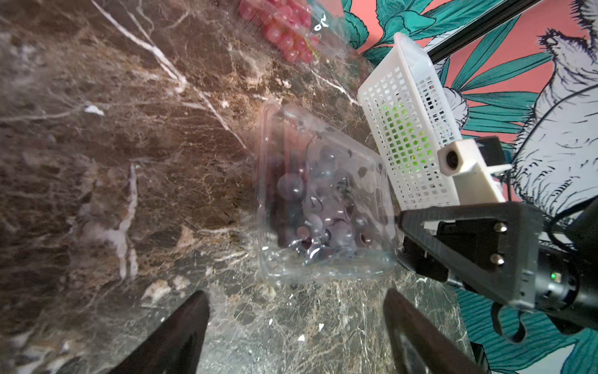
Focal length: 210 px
From the lens, the white perforated basket seen at <411, 135> is about 34.7 cm away.
The range from the camera to the spot at <449, 213> is 16.0 cm.
The spot at <178, 72> is at a depth of 18.8 cm.
From the lens, the spot at <168, 252> is about 14.9 cm away.
Between the spot at <257, 90> and the spot at <399, 336>, the one more in the foreground is the spot at <399, 336>.
The scene depth at the spot at <76, 176> is 12.8 cm.
The depth of the spot at <201, 25> is 21.7 cm.
